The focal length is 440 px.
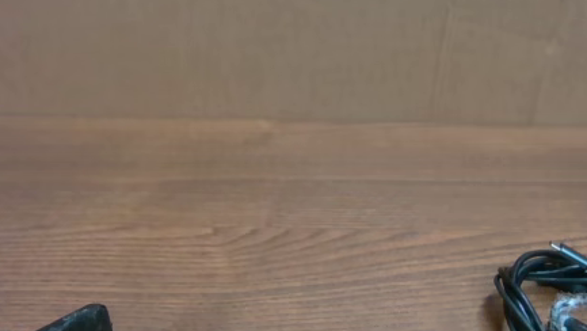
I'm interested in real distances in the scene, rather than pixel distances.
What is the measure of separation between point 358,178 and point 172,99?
288 millimetres

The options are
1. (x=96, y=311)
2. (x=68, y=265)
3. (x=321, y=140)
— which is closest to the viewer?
(x=96, y=311)

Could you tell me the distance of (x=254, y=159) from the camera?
20.38 inches

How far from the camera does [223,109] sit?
0.613 metres

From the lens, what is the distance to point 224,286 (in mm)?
341

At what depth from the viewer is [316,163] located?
0.508 m

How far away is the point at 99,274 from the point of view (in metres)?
0.358

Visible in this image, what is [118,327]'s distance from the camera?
1.022ft

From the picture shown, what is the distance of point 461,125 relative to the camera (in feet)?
1.943

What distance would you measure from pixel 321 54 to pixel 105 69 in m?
0.283

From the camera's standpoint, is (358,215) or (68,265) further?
(358,215)

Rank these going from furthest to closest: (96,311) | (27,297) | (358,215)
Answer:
(358,215) > (27,297) > (96,311)

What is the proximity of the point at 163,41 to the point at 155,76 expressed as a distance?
49 mm

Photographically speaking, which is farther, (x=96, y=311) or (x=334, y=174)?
(x=334, y=174)

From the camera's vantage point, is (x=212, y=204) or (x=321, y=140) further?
(x=321, y=140)

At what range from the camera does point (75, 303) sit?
333 mm

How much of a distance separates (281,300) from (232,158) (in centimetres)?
23.3

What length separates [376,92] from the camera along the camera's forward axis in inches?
23.19

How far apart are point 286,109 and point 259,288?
319 millimetres

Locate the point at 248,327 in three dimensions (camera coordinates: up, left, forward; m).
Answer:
(-0.112, 0.030, 0.306)

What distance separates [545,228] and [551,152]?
17.3 centimetres

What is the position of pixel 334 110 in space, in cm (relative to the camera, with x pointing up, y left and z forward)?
(7.5, -5.7, 60.4)

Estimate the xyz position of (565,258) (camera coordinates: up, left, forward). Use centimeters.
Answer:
(-6.9, -20.2, 30.7)
